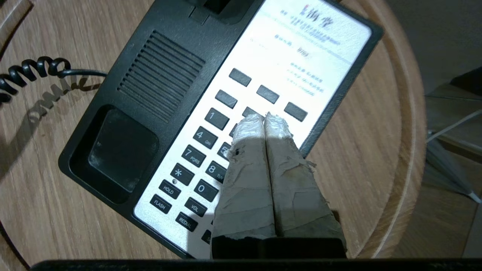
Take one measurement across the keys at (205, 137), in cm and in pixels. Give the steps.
Actual size ≈ 1.5 cm
Endpoints: (196, 131), (214, 143)
Apparent size = √((214 - 196)² + (143 - 131)²) = 22 px
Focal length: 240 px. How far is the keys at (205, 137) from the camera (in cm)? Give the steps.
Distance from the camera = focal length × actual size / apparent size = 240 × 1.5 / 22 = 16.4 cm
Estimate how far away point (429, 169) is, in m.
0.679
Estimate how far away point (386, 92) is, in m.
0.209
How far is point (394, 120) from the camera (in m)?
0.206
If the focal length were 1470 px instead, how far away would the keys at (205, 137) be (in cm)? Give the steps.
Distance from the camera = focal length × actual size / apparent size = 1470 × 1.5 / 22 = 100.2 cm
